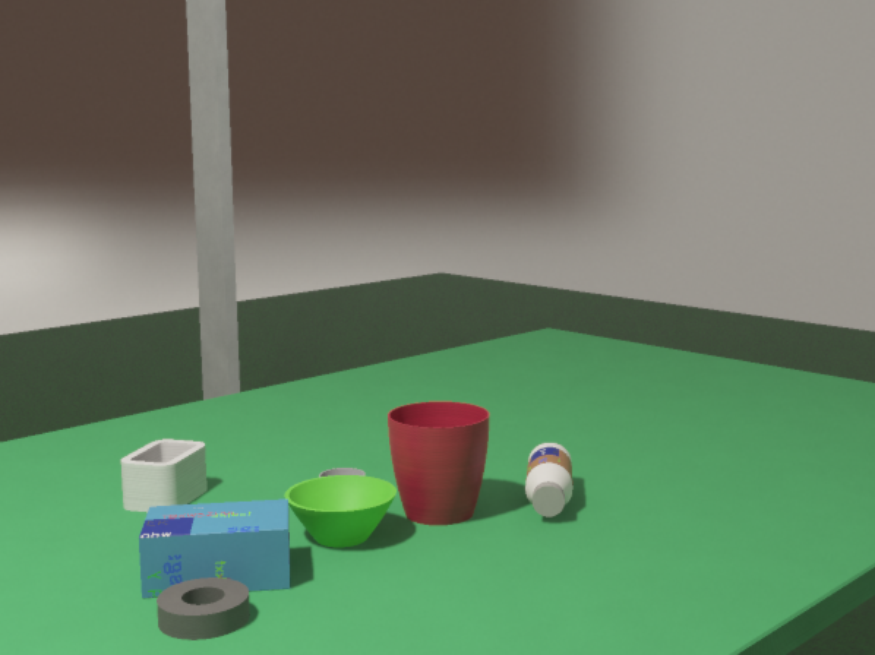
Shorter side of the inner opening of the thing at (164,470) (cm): 4.1
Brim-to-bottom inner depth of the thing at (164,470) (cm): 3.9
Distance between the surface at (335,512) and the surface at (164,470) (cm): 21.0
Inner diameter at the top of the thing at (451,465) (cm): 9.2
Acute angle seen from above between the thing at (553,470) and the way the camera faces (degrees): 6
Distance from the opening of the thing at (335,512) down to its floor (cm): 4.0
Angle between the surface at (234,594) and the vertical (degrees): 90
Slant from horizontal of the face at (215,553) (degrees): 90
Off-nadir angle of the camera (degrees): 79
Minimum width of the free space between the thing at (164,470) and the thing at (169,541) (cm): 12.6
